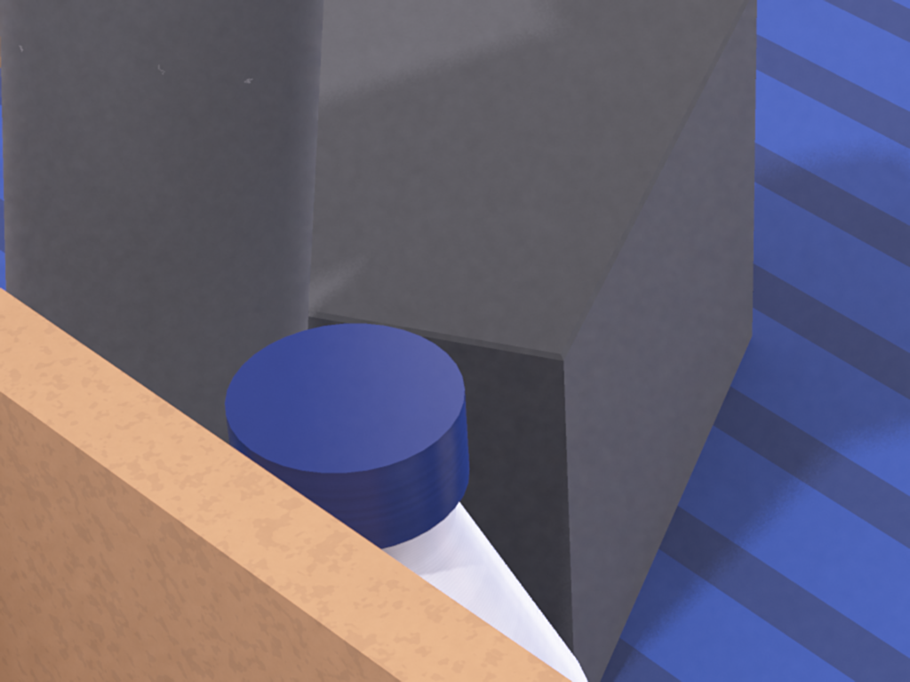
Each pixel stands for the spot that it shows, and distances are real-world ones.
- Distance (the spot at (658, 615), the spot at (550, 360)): 0.10 m
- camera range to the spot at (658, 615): 0.61 m
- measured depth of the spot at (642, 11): 0.62 m
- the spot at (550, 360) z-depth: 0.53 m
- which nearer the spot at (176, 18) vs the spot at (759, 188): the spot at (176, 18)
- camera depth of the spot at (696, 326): 0.63 m
